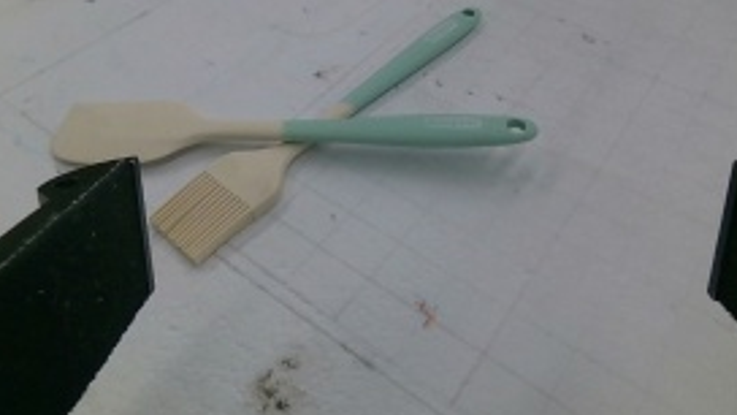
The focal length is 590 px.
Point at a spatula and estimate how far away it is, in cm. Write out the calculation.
Pixel: (115, 128)
Edge pixels: (58, 131), (535, 131)
Apparent size = 535 − 58 = 477 px
Real size ≈ 21.1 cm
Depth = focal length × real size / apparent size = 590 × 21.1 / 477 = 26.1 cm
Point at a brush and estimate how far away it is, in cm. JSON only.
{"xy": [228, 196], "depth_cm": 23.2}
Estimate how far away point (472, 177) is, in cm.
24.9
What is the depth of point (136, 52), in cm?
30.8
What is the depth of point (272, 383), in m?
0.188
